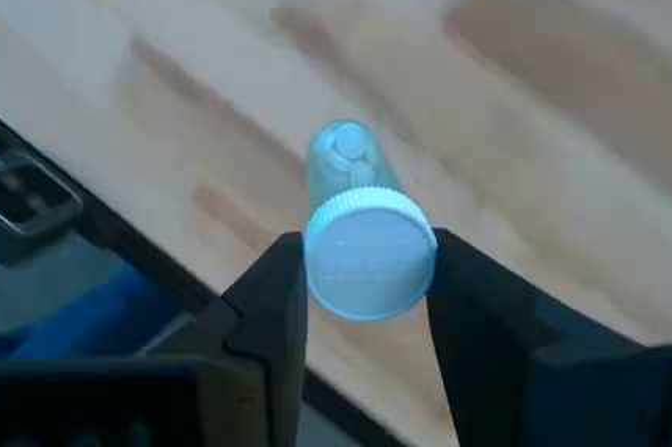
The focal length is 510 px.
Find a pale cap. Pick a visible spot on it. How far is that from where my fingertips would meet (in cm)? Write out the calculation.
Where the fingertips would meet: at (369, 252), depth ≈ 10.9 cm
Pale cap: at (368, 254), depth ≈ 9.5 cm
Forward = object depth - fingertip depth = 9.5 - 10.9 = -1.4 cm
Right of the fingertips ≈ -0.2 cm
Down from the fingertips ≈ -0.2 cm
Straight-line distance = sqrt(forward^2 + right^2 + down^2) = sqrt((-1.4)^2 + (-0.2)^2 + (-0.2)^2) = 1.4 cm
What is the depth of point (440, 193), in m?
0.239
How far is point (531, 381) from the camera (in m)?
0.063
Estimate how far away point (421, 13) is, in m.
0.221
